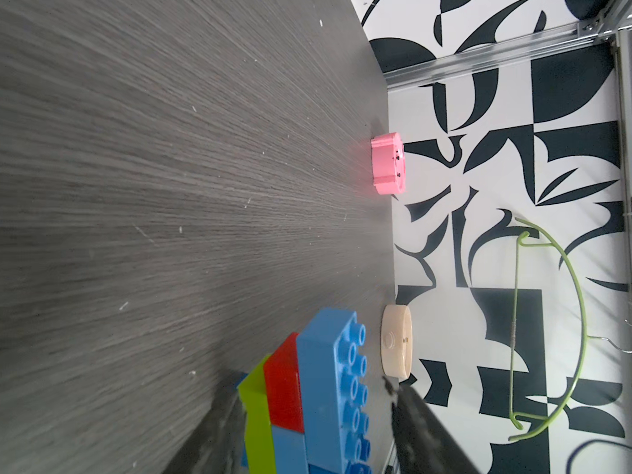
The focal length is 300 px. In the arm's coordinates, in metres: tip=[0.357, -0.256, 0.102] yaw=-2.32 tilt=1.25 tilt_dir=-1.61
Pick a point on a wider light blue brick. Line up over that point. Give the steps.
Wider light blue brick: at (288, 442)
Going straight down, the gripper lands at: (132, 378)
Offset right in the picture ≈ 0.046 m
Offset up in the picture ≈ -0.032 m
Picture right, in the arm's axes = (cos(yaw), sin(yaw)) = (cos(-2.32), sin(-2.32)) = (-0.681, -0.732)
Picture up, in the arm's axes = (-sin(yaw), cos(yaw)) = (0.732, -0.681)
Move = offset right · picture right + offset up · picture up = 0.046 · (-0.681, -0.732) + (-0.032) · (0.732, -0.681) = (-0.055, -0.012) m
Goal = tip + move = (0.357, -0.256) + (-0.055, -0.012) = (0.302, -0.268) m
Distance to move = √((-0.055)² + (-0.012)²) = 0.056 m
Lined up before moving (within 0.02 m)? 0.056 ≥ 0.02, so no
